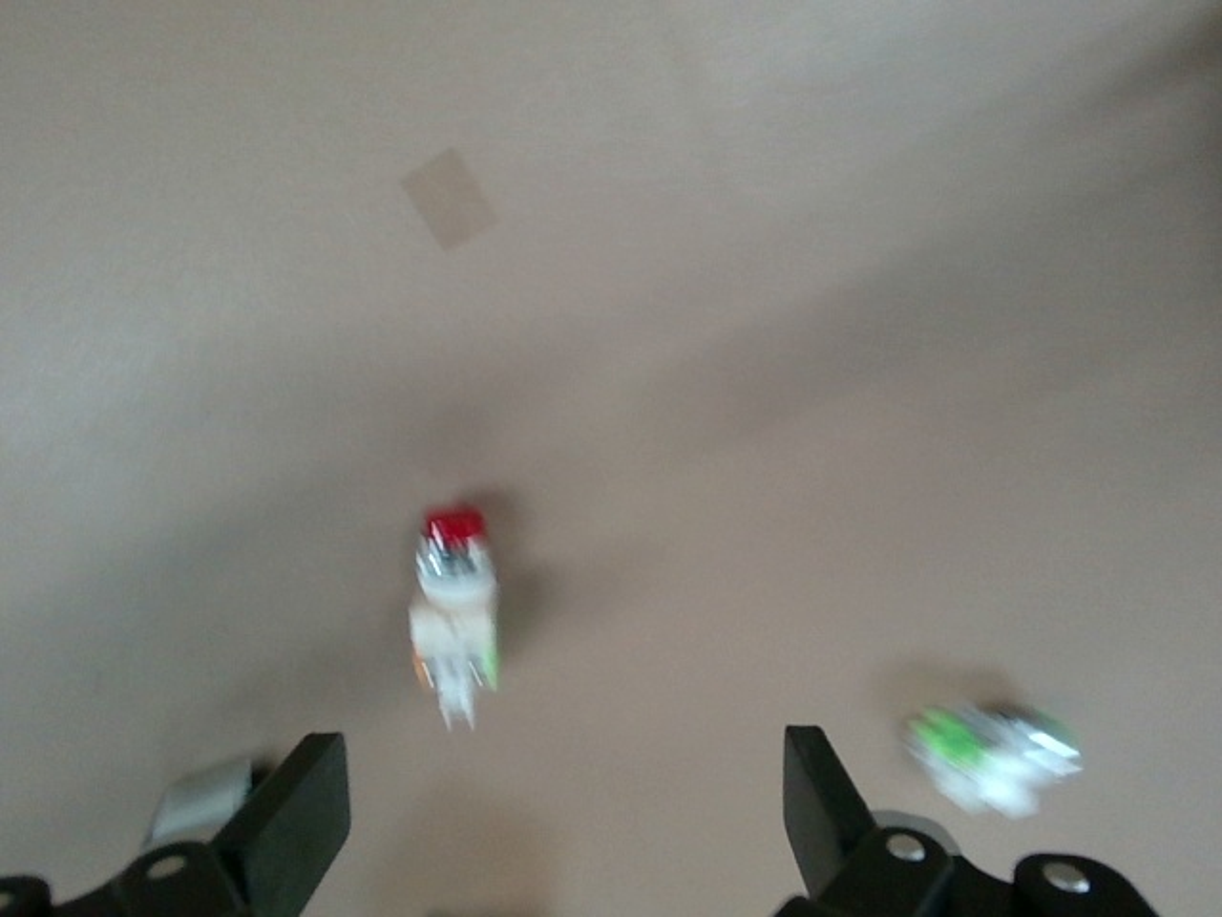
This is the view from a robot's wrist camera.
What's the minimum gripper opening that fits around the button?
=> 0.034 metres
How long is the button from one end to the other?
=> 0.087 metres
